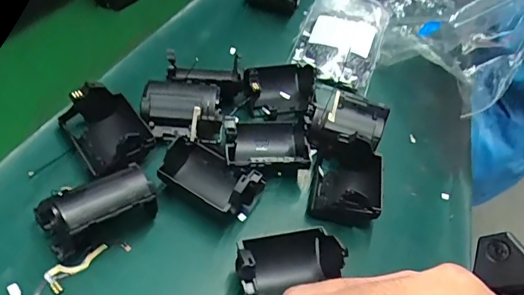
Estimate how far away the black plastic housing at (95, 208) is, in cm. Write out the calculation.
Endpoints: (48, 238), (150, 181)
True size ~ 7.9 cm
Size in pixels = sqrt((150 - 48)**2 + (238 - 181)**2) = 117 px
Focal length ~ 430 px
Depth = focal length * true size / size in pixels = 430 * 7.9 / 117 = 29.0 cm
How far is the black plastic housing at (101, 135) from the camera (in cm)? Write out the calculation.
Endpoints: (85, 82), (139, 163)
True size ~ 7.8 cm
Size in pixels = sqrt((139 - 85)**2 + (163 - 82)**2) = 97 px
Depth = focal length * true size / size in pixels = 430 * 7.8 / 97 = 34.6 cm
